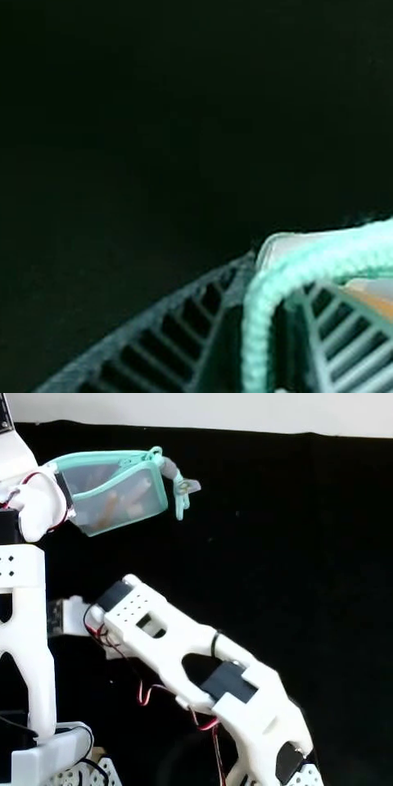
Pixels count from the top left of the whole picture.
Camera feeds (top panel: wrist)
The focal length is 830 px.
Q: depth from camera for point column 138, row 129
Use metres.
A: 0.270
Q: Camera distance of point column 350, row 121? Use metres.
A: 0.273
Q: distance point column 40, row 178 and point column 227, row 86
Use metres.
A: 0.065
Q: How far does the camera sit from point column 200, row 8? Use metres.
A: 0.279
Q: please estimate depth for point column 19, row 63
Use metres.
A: 0.272
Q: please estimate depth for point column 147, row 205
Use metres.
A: 0.265
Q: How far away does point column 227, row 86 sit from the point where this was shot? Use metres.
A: 0.274
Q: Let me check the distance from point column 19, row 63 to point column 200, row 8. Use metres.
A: 0.060
